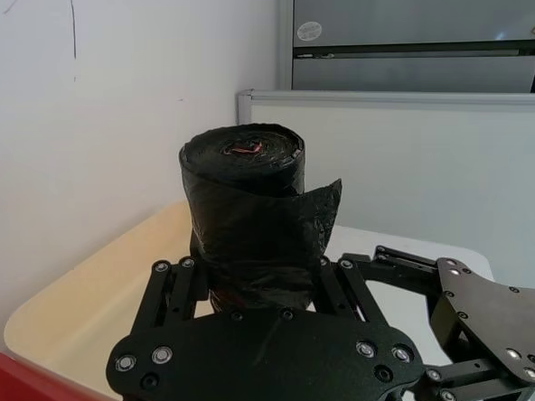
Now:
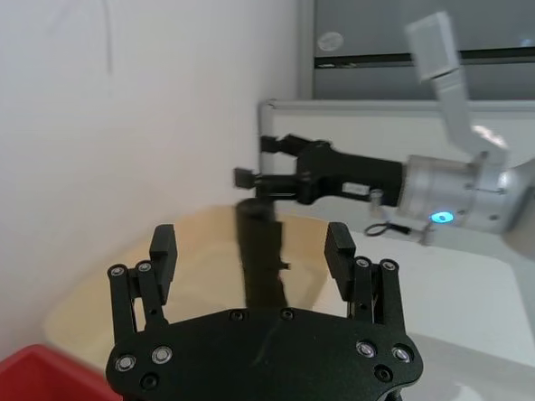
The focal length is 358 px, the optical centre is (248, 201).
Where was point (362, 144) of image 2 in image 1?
[341, 135]
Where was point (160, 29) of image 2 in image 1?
[130, 13]
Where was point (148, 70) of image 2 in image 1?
[118, 57]
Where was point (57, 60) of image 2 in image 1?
[14, 43]
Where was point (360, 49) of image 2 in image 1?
[339, 39]
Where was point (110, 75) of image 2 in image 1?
[75, 61]
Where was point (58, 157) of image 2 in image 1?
[18, 150]
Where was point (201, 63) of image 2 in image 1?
[176, 51]
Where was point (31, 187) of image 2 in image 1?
out of view
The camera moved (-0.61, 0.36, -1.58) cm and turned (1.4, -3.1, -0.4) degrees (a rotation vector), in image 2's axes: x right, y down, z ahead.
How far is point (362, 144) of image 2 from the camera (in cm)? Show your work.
Same point in image 1: (341, 135)
Lens distortion: small
Corrected for the turn = (341, 135) rotated by (-1.4, 3.1, 0.4) degrees = (362, 144)
Shift in x = 362 - 362 = 0 px, too small to triangulate
Estimated depth ~ 82.8 cm
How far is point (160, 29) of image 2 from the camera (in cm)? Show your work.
Same point in image 1: (130, 13)
Lens distortion: small
Corrected for the turn = (130, 13) rotated by (-1.4, 3.1, 0.4) degrees = (154, 26)
Shift in x = 154 - 160 = -6 px, too small to triangulate
Estimated depth ~ 53.6 cm
